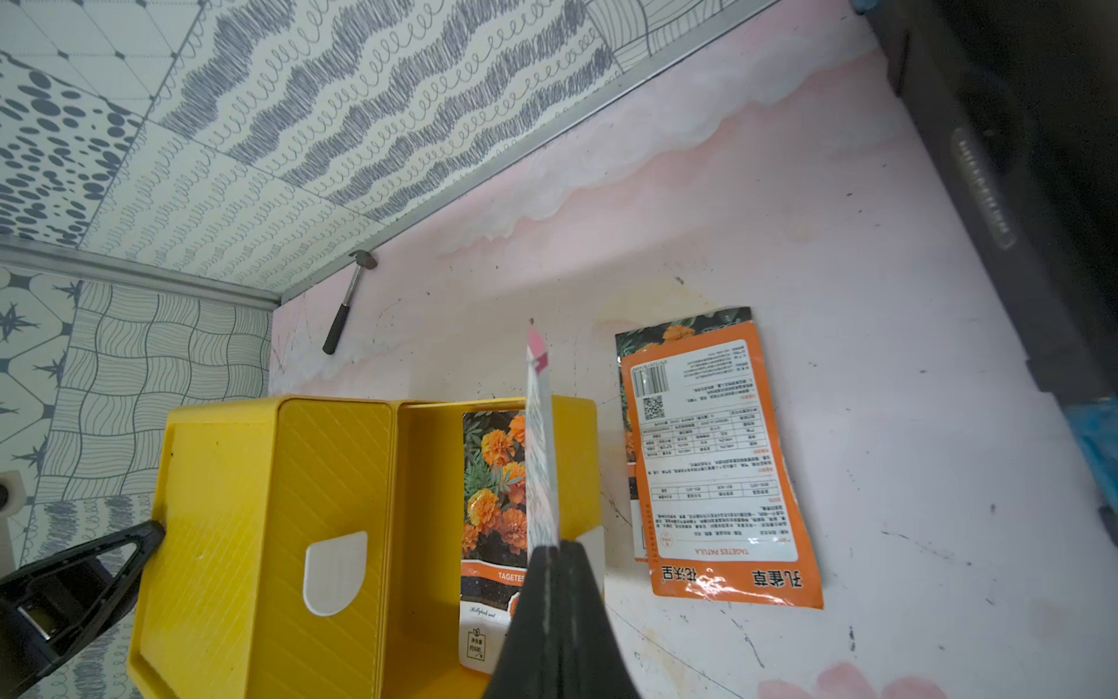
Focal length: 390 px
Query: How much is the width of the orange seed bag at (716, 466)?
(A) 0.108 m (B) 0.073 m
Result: A
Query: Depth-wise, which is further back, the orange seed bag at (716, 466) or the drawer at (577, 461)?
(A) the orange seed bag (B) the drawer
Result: A
